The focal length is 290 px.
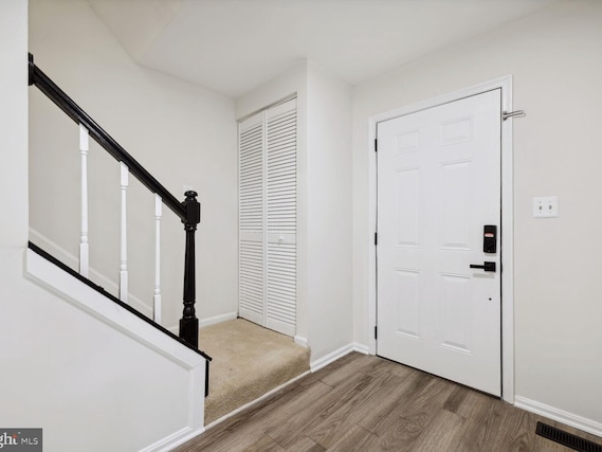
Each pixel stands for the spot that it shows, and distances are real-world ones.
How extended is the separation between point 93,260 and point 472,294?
2.79 meters

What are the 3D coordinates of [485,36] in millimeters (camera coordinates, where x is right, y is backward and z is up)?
(1252, -1939, 1285)

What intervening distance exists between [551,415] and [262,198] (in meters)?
2.55

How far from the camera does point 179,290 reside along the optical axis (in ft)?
8.80

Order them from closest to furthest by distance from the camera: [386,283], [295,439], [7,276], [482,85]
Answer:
1. [7,276]
2. [295,439]
3. [482,85]
4. [386,283]

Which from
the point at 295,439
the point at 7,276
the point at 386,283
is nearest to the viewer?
the point at 7,276

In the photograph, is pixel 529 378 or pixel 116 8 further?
pixel 116 8

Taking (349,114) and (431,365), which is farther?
(349,114)

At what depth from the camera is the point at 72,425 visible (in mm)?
1265

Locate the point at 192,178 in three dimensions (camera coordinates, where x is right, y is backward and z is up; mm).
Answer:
(-1026, -2769, 450)

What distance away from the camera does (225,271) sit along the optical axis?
9.86 feet

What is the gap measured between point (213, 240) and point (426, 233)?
1968 mm

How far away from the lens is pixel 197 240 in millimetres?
2783

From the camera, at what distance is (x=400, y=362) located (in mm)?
2384

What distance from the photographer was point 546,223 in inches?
67.1

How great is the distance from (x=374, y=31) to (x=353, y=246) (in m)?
1.68

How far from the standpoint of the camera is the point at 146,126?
8.22 ft

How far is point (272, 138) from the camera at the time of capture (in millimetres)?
2668

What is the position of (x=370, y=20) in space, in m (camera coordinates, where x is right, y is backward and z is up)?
(0.45, -1.86, 1.32)

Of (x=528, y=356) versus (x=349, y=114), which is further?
(x=349, y=114)

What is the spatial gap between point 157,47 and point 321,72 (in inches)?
49.7

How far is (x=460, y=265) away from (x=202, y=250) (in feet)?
7.33

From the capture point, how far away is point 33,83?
1.24 m
